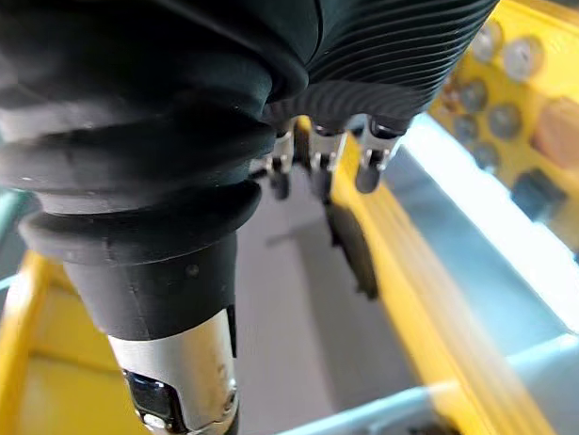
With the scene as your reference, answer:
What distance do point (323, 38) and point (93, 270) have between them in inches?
3.02

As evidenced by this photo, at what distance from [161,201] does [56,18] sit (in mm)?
33

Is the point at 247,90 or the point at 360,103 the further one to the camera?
the point at 360,103

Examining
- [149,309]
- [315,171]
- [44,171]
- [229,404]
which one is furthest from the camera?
[315,171]

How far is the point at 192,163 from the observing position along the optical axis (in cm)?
5.7

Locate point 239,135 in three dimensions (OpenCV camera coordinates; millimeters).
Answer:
(-11, -18, 62)

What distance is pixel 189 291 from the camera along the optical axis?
0.247 ft

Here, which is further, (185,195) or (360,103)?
(360,103)

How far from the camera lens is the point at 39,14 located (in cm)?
4.1

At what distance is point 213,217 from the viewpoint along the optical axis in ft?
0.21

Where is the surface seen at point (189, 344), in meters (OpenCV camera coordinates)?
(-0.030, 0.038, 0.082)

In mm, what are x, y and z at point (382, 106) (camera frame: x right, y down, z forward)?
(35, -41, 109)

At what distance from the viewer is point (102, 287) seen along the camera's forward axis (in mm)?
67

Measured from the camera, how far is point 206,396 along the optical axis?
0.09 meters

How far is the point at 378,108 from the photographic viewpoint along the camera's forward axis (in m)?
0.11

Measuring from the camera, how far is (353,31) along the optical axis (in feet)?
0.26

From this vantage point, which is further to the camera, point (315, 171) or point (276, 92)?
point (315, 171)

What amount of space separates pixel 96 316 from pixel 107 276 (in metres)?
0.02

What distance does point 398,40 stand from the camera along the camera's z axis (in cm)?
8.3

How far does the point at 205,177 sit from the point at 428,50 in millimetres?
77

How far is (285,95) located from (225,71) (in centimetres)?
2.0

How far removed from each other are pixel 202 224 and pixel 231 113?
0.03 m

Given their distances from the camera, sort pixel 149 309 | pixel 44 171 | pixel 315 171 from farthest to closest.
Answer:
1. pixel 315 171
2. pixel 149 309
3. pixel 44 171
